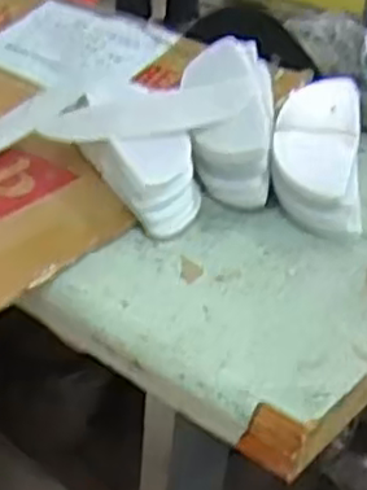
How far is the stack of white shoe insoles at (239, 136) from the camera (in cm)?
80.8
